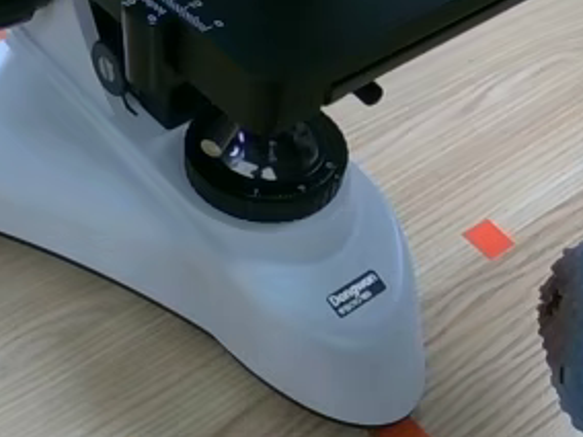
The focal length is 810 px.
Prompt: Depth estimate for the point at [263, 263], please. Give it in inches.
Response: That's 12in.

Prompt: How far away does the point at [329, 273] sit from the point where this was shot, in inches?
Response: It's roughly 12in from the lens.

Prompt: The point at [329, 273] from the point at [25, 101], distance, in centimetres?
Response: 16cm

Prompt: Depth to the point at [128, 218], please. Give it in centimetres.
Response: Around 33cm.

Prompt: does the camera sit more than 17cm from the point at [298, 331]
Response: yes

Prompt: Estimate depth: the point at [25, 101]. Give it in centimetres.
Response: I'd say 36cm.

